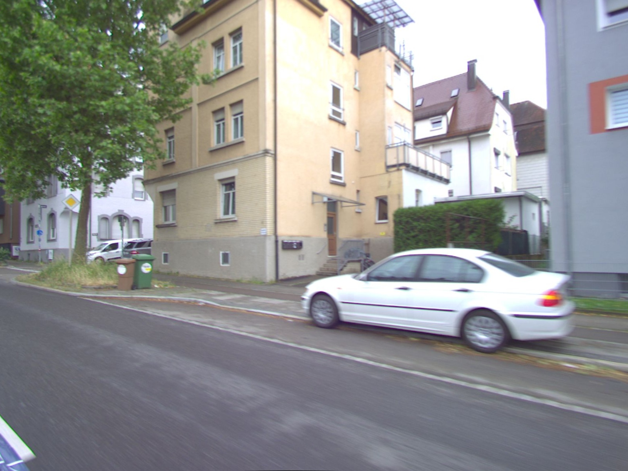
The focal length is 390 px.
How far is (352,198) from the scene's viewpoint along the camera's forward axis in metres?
20.7

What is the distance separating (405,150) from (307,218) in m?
6.26

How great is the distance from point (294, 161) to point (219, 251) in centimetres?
511

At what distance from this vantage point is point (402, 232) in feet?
57.9

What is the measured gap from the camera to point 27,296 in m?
10.8

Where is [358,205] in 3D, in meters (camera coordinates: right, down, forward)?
(2.39, -1.58, 21.42)

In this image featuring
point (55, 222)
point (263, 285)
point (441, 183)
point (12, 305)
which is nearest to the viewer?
point (12, 305)

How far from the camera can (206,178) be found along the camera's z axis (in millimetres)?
18186

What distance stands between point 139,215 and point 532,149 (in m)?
36.8

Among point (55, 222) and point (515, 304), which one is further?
point (55, 222)

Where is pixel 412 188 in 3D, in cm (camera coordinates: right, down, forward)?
(506, -233, 2045)

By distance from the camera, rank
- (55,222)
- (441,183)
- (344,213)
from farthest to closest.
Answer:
(55,222) → (441,183) → (344,213)

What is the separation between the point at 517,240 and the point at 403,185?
18.6 ft

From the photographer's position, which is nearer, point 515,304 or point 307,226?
point 515,304

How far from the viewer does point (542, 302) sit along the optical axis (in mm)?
5089

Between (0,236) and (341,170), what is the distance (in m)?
40.7

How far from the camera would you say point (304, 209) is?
17.5 meters

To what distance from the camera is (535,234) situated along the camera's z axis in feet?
72.0

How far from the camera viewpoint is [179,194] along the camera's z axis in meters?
19.5

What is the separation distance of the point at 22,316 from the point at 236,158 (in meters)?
10.6

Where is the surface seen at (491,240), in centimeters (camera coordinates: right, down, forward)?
(685, 20, 1559)

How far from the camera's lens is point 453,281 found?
5.88 m

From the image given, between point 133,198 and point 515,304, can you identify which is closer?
point 515,304
